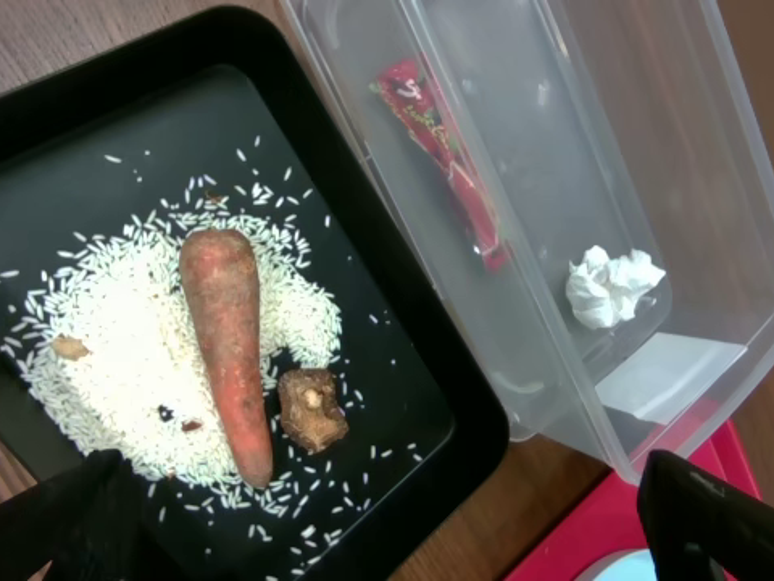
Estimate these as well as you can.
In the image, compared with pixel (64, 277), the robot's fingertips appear lower.
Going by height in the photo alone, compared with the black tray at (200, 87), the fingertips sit lower.
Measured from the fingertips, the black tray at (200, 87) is 9.4 inches away.
